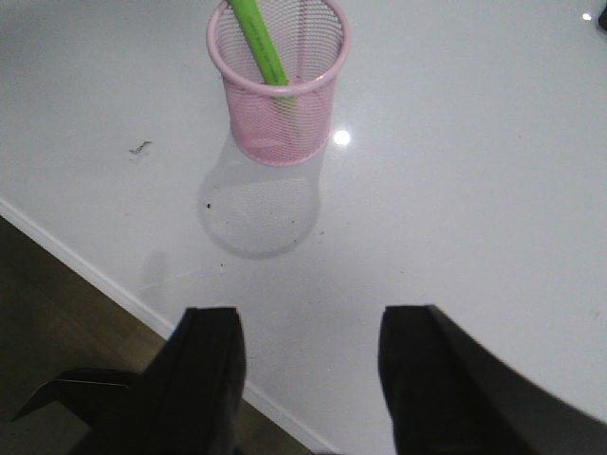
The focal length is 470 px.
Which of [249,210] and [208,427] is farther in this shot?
[249,210]

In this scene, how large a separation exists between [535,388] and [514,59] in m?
0.403

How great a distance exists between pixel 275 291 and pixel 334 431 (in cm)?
9.7

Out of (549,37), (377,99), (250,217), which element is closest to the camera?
(250,217)

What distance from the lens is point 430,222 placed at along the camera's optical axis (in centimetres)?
35.2

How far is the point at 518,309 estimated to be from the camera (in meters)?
0.328

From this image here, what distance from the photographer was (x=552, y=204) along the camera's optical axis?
14.19 inches

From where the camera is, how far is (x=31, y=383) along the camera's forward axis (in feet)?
3.259

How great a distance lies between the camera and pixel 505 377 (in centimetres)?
8.1

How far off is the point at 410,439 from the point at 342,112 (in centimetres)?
32.6

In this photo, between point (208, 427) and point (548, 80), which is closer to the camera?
point (208, 427)

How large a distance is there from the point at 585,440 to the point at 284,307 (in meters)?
0.266

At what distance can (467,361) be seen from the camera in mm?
86

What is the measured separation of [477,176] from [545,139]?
6.9cm

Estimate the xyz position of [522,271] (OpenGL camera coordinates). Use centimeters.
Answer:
(16.0, -4.0, -33.9)

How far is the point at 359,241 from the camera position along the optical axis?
1.133 ft

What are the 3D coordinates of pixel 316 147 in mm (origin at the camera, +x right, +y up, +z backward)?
(12, 54, -364)

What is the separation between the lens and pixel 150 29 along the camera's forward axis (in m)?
0.418

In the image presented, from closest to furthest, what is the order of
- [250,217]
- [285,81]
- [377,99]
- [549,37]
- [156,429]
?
1. [156,429]
2. [285,81]
3. [250,217]
4. [377,99]
5. [549,37]

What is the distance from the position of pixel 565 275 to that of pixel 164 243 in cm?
29.1

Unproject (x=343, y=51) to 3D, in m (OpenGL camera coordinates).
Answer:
(0.026, 0.100, -0.284)

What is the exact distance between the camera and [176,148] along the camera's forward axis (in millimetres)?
372

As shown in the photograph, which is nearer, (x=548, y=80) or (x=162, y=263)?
(x=162, y=263)
